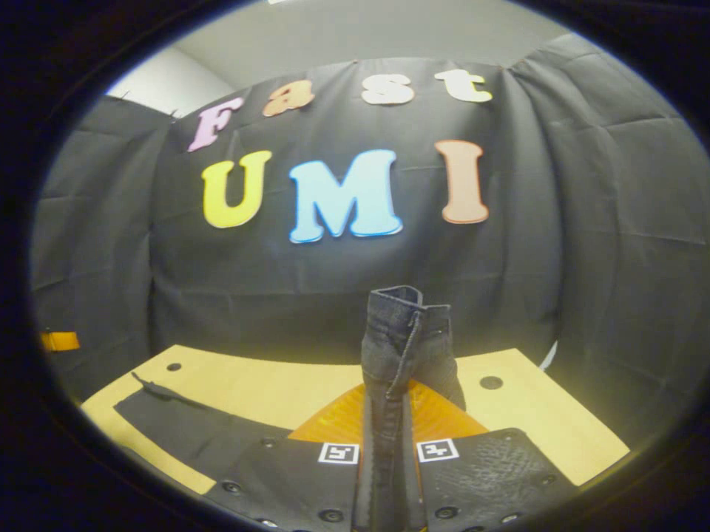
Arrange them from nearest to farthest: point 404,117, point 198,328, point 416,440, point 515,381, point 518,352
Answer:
point 416,440 < point 515,381 < point 518,352 < point 404,117 < point 198,328

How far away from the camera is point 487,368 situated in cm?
43.0

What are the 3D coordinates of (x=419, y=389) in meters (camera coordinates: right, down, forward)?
(0.034, 0.078, 0.111)

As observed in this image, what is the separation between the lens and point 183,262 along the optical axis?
74.3cm

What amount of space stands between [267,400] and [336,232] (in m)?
0.499

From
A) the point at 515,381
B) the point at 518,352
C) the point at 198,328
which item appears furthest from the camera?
the point at 198,328

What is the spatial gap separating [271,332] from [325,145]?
2.218 feet

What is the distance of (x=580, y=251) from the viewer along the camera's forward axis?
1.421 feet

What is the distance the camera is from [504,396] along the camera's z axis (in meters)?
0.314

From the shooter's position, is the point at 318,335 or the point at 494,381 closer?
the point at 494,381

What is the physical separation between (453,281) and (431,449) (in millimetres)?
617

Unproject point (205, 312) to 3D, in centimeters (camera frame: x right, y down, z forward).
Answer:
(-55.9, 18.7, 73.2)

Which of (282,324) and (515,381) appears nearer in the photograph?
(515,381)

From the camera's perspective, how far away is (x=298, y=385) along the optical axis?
44.6 cm

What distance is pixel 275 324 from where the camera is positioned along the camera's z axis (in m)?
0.685

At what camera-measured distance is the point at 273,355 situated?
0.693 meters

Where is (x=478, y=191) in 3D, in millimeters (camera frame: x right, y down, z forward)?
(344, -248, 577)

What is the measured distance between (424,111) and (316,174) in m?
0.424

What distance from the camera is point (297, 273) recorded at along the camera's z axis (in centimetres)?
66.5

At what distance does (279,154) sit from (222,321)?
665mm

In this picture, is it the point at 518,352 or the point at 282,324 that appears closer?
the point at 518,352

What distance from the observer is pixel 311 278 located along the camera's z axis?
658 millimetres

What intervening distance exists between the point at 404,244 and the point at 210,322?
0.737 m
